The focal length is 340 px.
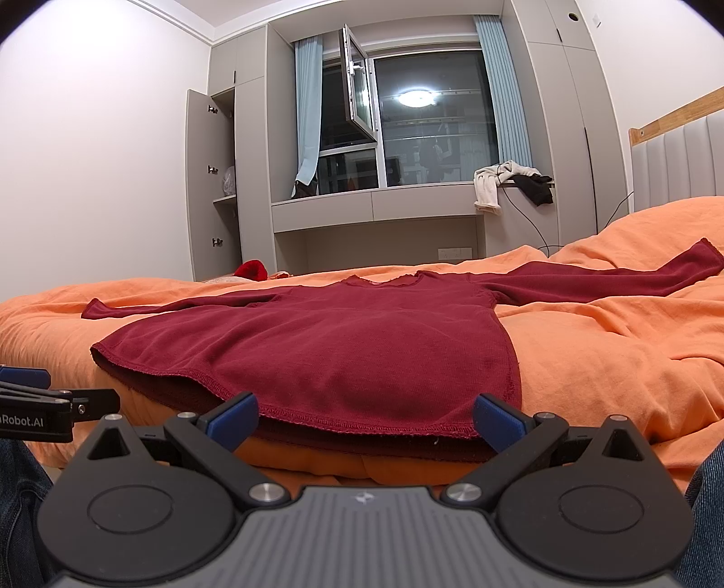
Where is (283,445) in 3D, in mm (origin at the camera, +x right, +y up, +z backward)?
(-54, -83, -202)

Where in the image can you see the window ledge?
(437, 200)

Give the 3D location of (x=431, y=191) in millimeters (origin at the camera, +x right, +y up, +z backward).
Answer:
(379, 727, -1832)

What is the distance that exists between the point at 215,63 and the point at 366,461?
291.6 centimetres

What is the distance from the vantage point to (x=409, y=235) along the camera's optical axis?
2.380m

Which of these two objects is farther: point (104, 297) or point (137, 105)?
point (137, 105)

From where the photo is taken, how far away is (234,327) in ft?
0.927

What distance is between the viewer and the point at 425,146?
249.2cm

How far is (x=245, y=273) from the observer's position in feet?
4.775

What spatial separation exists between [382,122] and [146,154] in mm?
1864

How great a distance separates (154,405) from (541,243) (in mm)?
1998

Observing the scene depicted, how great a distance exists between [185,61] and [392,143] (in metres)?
1.809

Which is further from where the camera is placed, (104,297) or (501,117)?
(501,117)

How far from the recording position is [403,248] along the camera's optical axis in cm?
240.7

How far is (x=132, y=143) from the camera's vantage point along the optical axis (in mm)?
1400

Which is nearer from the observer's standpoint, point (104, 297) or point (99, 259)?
point (104, 297)

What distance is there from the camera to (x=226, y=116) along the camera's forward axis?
2.162 meters

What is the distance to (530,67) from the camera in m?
1.520
